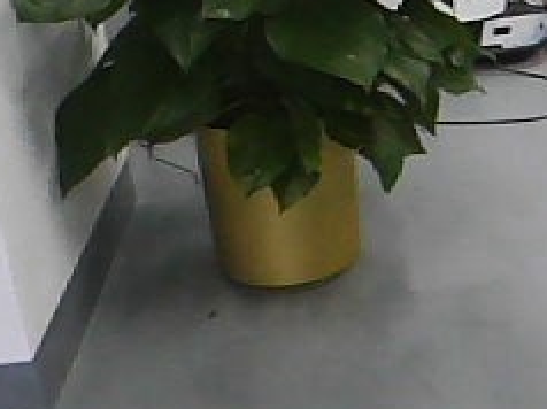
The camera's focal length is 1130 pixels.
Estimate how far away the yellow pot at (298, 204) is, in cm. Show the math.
Physical size ≈ 29.0 cm
Opposite edges: (211, 209), (357, 202)
Apparent size = √((357 − 211)² + (209 − 202)²) = 146 px
Distance = focal length × physical size ÷ apparent size = 1130 × 29.0 ÷ 146 = 224.5 cm
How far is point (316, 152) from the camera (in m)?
1.953
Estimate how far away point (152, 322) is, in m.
2.181
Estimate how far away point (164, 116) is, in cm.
193.3
